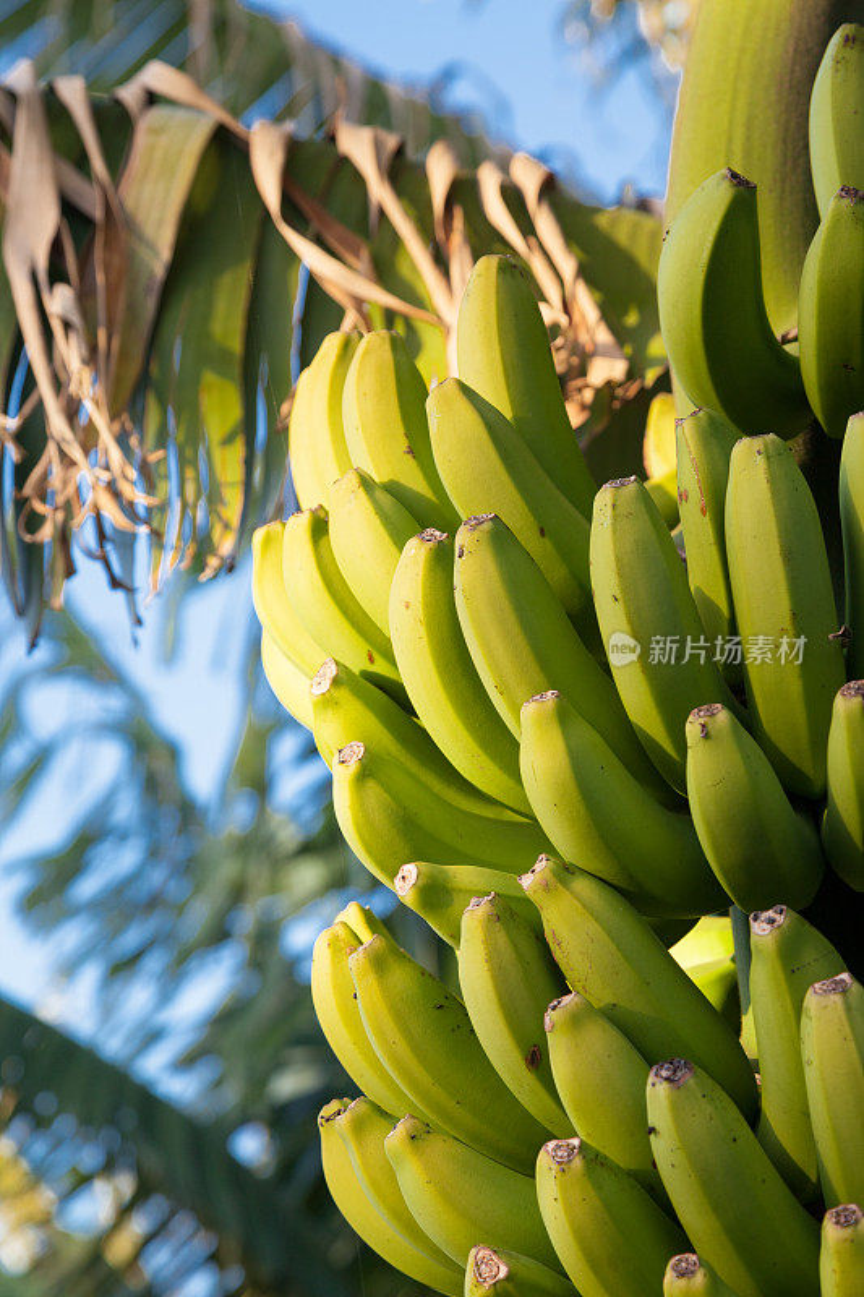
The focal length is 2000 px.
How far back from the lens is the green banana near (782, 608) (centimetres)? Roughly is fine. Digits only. 71
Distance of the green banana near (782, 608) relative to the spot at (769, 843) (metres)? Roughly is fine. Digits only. 0.08
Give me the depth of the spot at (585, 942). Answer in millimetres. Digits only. 698
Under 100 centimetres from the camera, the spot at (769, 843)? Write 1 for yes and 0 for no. 1
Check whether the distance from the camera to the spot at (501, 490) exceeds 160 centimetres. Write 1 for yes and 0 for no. 0
